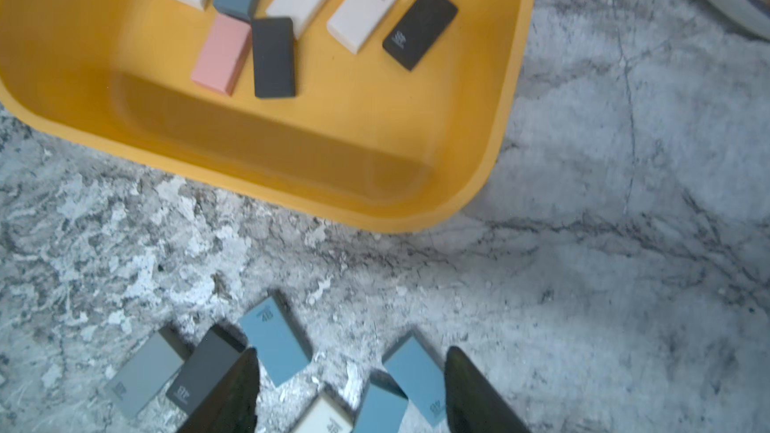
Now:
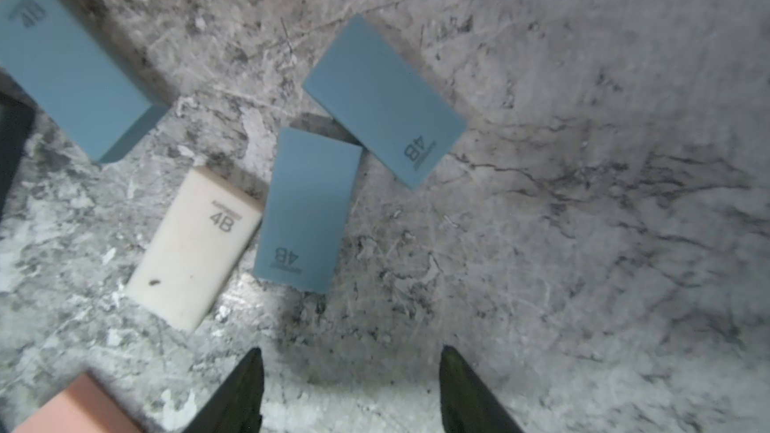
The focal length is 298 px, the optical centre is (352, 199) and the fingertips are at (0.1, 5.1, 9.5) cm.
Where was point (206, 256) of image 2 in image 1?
out of view
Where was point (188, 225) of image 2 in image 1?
[313, 430]
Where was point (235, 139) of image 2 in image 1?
[341, 377]
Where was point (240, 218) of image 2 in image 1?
[341, 429]
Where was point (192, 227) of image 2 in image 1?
[315, 431]
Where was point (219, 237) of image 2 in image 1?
out of view
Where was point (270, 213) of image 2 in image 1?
[356, 430]
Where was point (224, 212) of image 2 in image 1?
[334, 424]
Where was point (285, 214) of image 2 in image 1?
[364, 432]
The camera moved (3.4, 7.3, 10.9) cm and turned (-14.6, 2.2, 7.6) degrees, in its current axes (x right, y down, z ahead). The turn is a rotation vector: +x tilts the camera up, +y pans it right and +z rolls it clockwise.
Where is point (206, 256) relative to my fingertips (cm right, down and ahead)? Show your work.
Match in image 1: out of view, so can't triangulate
Depth ≈ 9.2 cm
Right of the camera = (x - centre x) × depth / focal length = (206 - 352) × 9.2 / 298 = -4.5 cm
Down from the camera = (y - centre y) × depth / focal length = (256 - 199) × 9.2 / 298 = 1.8 cm
Offset = (right, down, depth) - fingertips = (-4.5, 1.8, 9.2) - (0.1, 5.1, 9.5) = (-4.6, -3.3, -0.3) cm
Between the fingers? no
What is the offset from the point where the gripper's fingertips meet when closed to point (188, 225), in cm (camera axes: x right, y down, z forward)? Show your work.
Match in image 1: (313, 430)
Lens distortion: small
Corrected for the turn = (313, 430) rotated by (14.6, -2.2, -7.6) degrees = (330, 331)
Shift in x = 330 - 188 = 142 px
Pixels from centre = 330 - 352 = -22 px
Depth = (focal length × move right - pixels from centre × move ahead) / shift = (298 × 3.4 - (-22) × 10.9) / 142 = (1013.2 - (-239.8)) / 142 = 1253 / 142 = 8.8 cm
Right of the camera = (x - centre x) × depth / focal length = (188 - 352) × 8.8 / 298 = -4.8 cm
Down from the camera = (y - centre y) × depth / focal length = (225 - 199) × 8.8 / 298 = 0.8 cm
Offset = (right, down, depth) - fingertips = (-4.8, 0.8, 8.8) - (0.1, 5.1, 9.5) = (-4.9, -4.3, -0.7) cm
Between the fingers? no
